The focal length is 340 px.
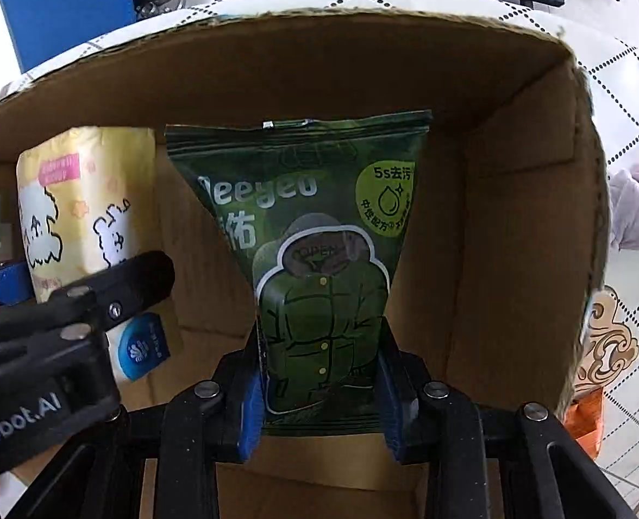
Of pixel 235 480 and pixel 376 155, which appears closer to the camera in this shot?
pixel 376 155

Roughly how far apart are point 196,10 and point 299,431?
248 millimetres

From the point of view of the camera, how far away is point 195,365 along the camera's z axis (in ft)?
0.68

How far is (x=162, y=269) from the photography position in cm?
11.5

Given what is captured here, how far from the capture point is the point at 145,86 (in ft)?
0.30

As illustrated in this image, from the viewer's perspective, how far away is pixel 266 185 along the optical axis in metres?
0.09

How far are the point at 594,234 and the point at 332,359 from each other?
0.08m

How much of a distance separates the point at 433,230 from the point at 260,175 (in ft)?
0.36

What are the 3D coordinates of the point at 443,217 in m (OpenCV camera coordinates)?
(0.064, -0.021, 0.165)

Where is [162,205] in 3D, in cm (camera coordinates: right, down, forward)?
(-9.7, -3.2, 18.9)

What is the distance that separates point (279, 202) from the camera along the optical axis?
86 mm

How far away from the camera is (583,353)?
0.217ft

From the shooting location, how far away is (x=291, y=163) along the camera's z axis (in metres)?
0.09

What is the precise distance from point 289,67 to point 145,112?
0.07 meters

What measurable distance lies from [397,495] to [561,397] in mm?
183

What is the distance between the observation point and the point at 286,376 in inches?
3.80

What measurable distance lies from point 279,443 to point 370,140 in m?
0.20

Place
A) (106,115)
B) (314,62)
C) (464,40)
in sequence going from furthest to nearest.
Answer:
(106,115), (314,62), (464,40)

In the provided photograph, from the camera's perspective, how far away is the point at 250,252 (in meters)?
0.09

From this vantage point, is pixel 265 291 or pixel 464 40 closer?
pixel 464 40

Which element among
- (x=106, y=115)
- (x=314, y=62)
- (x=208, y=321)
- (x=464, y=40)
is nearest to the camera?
(x=464, y=40)

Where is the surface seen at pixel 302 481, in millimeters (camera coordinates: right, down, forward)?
(-12, 166, 210)

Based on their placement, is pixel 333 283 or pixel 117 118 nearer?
pixel 333 283
